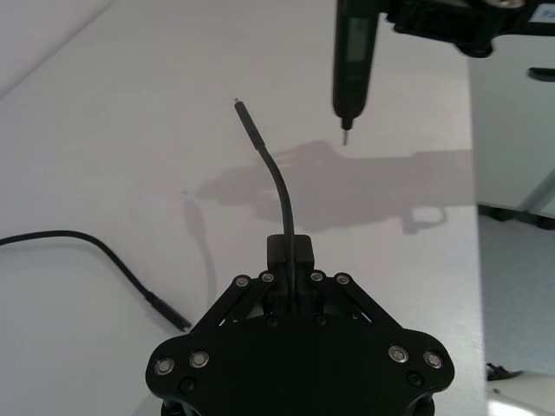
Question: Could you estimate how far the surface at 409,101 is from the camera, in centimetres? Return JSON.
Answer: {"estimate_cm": 35.7}

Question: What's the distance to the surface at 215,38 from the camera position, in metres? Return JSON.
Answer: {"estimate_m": 0.435}

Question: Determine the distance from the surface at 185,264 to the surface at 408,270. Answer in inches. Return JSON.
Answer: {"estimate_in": 6.5}

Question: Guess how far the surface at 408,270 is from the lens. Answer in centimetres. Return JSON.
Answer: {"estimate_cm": 25.1}

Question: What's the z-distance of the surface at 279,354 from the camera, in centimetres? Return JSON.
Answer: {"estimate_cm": 10.2}

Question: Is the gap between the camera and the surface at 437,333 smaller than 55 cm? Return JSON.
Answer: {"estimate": true}

